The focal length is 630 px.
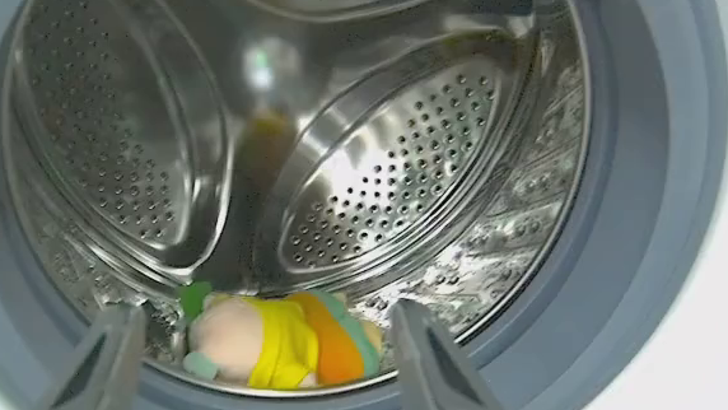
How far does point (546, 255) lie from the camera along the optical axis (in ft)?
1.18

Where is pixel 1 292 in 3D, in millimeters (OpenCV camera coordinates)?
(-158, 37, 250)

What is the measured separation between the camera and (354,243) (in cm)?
69.5

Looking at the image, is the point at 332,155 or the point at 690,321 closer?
the point at 690,321

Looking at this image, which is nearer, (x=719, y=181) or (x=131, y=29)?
(x=719, y=181)

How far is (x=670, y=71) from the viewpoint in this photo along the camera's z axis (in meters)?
0.26

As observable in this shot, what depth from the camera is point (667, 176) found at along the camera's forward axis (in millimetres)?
279

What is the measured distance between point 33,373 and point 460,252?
0.46m

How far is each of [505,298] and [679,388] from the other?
100 millimetres

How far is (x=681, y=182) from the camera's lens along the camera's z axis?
28.0cm

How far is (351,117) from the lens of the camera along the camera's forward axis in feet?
2.14

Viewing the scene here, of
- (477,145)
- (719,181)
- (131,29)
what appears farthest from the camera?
(477,145)

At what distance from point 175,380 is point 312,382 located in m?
0.11

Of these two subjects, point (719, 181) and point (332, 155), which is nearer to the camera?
point (719, 181)

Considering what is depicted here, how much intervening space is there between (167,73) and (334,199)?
213 mm

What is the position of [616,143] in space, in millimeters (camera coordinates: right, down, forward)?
(116, -27, 313)

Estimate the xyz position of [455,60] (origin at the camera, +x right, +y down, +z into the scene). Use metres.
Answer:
(0.084, -0.139, 0.647)

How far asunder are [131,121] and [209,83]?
0.09m

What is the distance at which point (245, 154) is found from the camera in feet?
2.12

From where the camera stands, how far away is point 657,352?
1.054ft

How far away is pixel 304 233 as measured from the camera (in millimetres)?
687

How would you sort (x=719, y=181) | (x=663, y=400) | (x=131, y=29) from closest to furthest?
(x=719, y=181), (x=663, y=400), (x=131, y=29)
